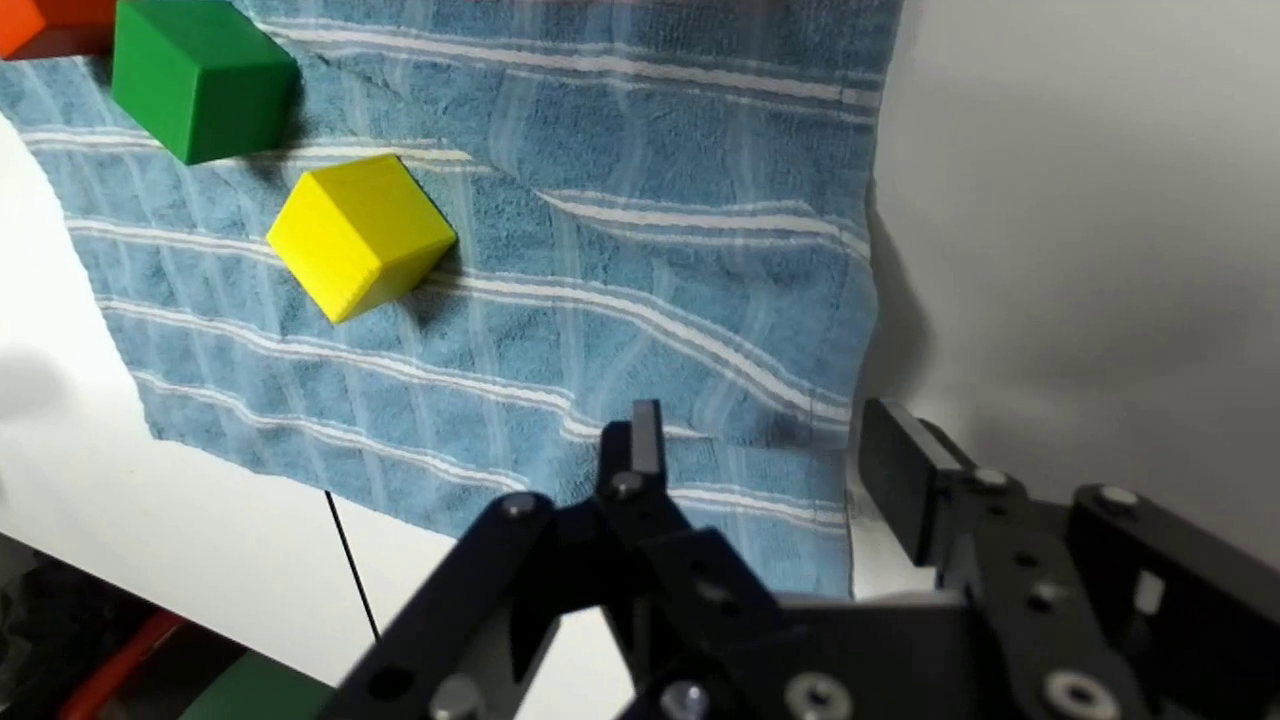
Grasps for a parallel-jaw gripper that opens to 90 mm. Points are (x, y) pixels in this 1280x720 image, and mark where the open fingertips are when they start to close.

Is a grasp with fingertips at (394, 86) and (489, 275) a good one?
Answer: No

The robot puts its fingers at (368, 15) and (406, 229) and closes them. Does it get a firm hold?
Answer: No

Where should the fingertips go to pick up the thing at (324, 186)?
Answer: [[363, 138], [401, 320]]

